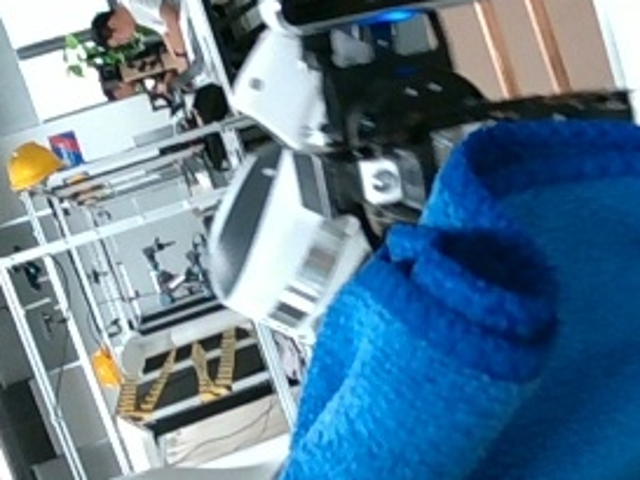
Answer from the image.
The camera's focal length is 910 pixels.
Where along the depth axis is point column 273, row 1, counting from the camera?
approximately 377 mm

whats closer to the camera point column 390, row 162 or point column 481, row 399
point column 481, row 399

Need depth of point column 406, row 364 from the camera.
approximately 117 mm

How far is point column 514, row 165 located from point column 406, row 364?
approximately 46 mm

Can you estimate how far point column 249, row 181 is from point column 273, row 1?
approximately 88 mm

